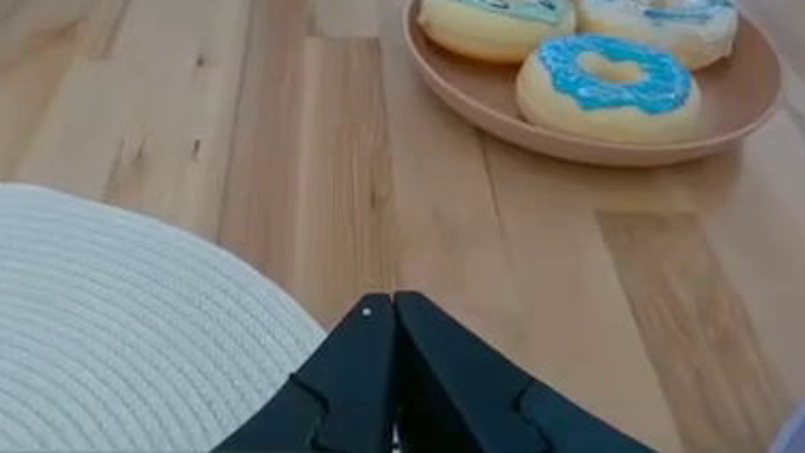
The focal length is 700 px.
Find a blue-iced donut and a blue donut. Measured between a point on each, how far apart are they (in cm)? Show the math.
Blue-iced donut: at (602, 89), depth ≈ 30.7 cm
Blue donut: at (660, 93), depth ≈ 30.6 cm
Gap in the image plane ≈ 2.5 cm
Depth gap = 30.7 - 30.6 = 0.1 cm
Distance = √(gap in the image plane² + depth gap²) = √(2.5² + 0.1²) = 2.5 cm
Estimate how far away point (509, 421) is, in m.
0.07
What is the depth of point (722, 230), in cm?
30.0
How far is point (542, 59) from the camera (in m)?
0.33
